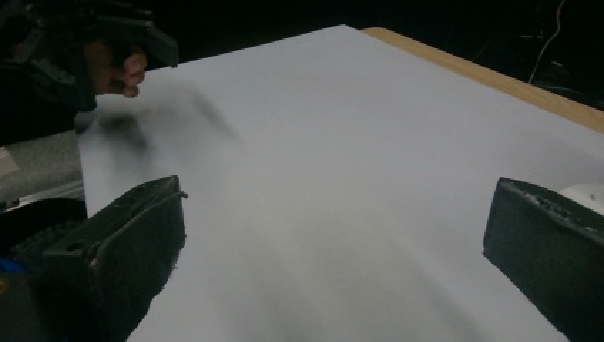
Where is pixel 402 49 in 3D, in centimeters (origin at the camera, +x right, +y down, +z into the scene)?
(18.6, -22.4, 56.8)

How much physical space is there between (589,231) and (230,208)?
0.248m

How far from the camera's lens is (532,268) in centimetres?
7.2

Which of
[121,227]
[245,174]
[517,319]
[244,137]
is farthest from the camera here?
[244,137]

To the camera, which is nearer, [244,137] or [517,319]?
[517,319]

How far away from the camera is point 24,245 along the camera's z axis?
0.970ft

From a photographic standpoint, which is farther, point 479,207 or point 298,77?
point 298,77

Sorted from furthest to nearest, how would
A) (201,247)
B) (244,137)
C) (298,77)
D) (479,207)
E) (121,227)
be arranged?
(298,77)
(244,137)
(479,207)
(201,247)
(121,227)

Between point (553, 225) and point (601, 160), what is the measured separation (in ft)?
1.143

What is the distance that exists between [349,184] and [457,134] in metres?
0.151

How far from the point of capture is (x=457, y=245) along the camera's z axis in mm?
242

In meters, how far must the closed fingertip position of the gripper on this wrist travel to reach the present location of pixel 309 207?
0.165

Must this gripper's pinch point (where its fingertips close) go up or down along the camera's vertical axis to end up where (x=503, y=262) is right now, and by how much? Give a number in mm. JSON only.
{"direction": "down", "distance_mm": 17}

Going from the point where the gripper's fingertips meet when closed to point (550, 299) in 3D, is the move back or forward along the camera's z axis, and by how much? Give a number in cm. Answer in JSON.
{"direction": "back", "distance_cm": 4.4}

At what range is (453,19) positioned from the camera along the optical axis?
1.342 meters

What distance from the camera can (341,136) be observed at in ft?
1.154

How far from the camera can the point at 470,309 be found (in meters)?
0.205

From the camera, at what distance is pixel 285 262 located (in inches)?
9.25

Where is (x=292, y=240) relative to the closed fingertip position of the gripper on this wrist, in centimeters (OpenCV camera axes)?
(-1.6, 4.9, 13.8)

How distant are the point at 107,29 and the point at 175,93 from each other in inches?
6.00

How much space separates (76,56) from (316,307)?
0.313 m

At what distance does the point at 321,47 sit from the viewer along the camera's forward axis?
1.785 feet

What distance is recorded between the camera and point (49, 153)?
138.6 centimetres

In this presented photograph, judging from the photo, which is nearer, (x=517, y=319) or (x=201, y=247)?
(x=517, y=319)

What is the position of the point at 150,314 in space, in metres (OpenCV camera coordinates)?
(-0.102, 0.097, 0.208)

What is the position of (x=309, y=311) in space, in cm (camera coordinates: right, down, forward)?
(0.6, 9.5, 20.8)

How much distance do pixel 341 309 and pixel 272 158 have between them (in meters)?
0.168
